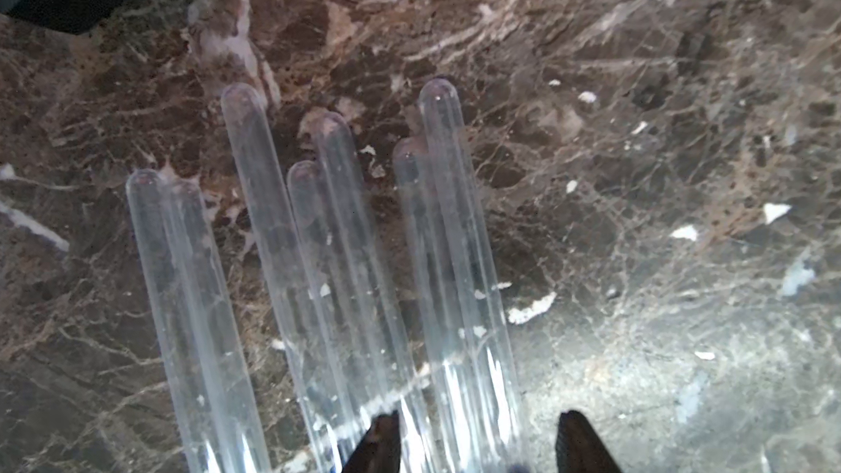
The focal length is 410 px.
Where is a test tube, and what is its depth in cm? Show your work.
Position in the image: (213, 401)
Endpoints: (168, 380), (245, 362)
Span in the image = sqrt((245 - 168)^2 + (380 - 362)^2) = 79 px
Real span: about 3.1 cm
Distance = focal length * real span / span in the image = 410 * 3.1 / 79 = 16.1 cm
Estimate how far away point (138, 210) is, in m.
0.161
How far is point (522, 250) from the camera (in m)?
0.149
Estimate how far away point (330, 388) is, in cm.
16.2
